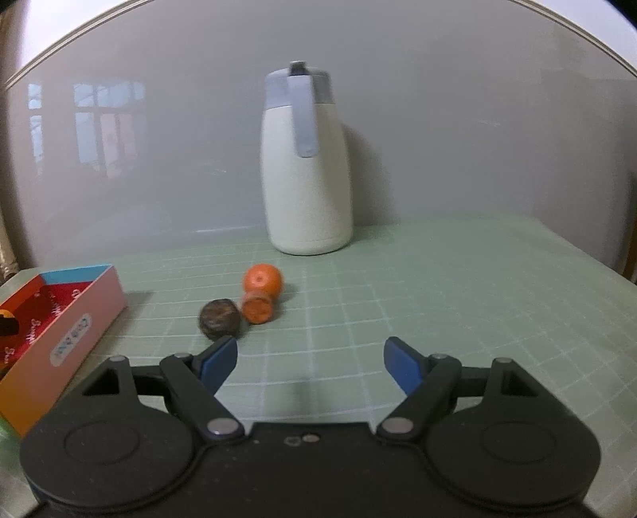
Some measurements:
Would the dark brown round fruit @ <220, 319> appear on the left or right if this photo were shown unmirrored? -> left
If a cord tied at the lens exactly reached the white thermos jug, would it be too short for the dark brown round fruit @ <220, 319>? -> no
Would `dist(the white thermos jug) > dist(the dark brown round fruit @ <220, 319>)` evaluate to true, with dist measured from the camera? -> yes
